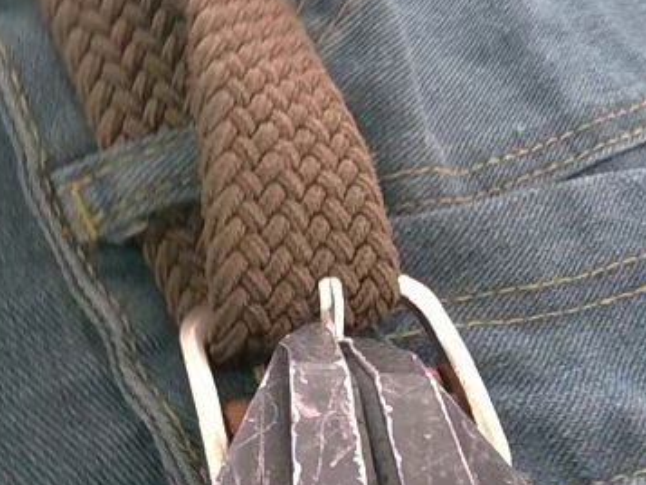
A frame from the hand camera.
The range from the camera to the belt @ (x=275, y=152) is 104 millimetres.
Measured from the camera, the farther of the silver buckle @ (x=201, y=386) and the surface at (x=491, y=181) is the surface at (x=491, y=181).
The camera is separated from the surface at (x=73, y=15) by 119 millimetres.
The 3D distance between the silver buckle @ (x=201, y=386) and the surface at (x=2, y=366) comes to 29 millimetres.
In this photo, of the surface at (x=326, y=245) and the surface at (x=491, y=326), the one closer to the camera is the surface at (x=326, y=245).
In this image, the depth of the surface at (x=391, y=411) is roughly 75 millimetres.
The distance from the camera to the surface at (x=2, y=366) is 99 millimetres.
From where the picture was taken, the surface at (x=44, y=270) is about 107 millimetres away.
